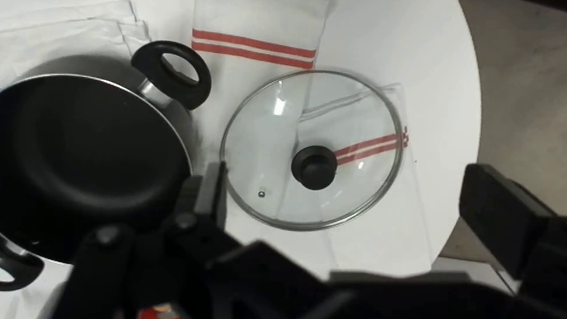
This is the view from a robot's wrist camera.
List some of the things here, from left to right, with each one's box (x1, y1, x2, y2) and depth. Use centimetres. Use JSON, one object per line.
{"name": "glass pot lid", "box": [220, 70, 403, 230], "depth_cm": 54.8}
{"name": "white cloth towel", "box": [227, 84, 432, 278], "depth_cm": 67.1}

